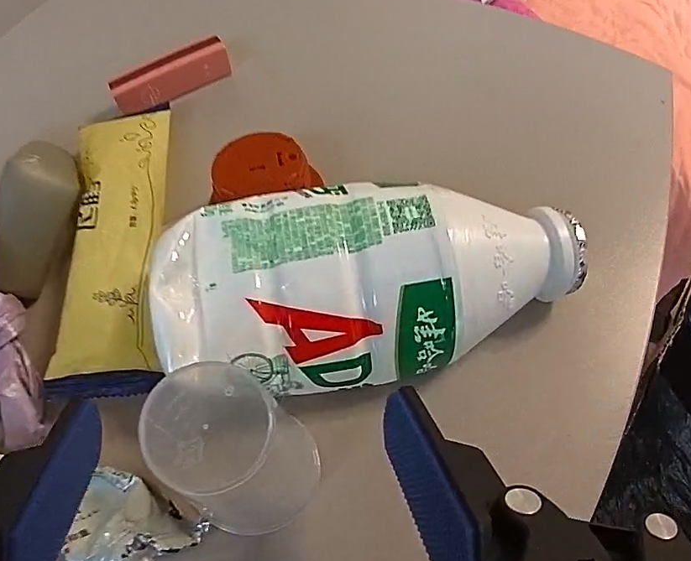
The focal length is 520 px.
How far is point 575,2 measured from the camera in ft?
2.555

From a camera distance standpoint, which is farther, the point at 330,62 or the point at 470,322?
the point at 330,62

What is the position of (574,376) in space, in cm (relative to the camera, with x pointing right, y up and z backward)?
(8.1, -3.3, -16.5)

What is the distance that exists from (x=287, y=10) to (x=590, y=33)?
671 mm

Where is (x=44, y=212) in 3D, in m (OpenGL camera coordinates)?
(-0.118, 0.027, -0.178)

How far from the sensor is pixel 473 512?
78 millimetres

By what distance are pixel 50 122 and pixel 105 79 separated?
0.144 ft

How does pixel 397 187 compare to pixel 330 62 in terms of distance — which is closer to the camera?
pixel 397 187

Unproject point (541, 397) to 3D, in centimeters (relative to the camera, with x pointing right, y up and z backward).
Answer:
(6.7, -3.9, -16.3)

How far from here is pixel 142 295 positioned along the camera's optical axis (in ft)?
0.550

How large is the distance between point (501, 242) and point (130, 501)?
0.426 feet

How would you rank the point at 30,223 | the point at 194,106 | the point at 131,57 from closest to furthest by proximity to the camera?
1. the point at 30,223
2. the point at 194,106
3. the point at 131,57

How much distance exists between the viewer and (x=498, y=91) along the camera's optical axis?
24.0 centimetres

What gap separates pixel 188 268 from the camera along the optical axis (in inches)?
5.80

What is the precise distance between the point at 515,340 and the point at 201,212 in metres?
0.114

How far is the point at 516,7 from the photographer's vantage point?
0.602 metres

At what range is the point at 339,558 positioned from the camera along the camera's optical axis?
13.9 cm

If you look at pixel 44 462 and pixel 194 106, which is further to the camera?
pixel 194 106

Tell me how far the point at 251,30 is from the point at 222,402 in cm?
25.0

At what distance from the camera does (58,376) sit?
0.152 metres

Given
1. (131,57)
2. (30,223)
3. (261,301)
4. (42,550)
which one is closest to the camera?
(42,550)

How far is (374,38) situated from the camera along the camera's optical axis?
0.269 m
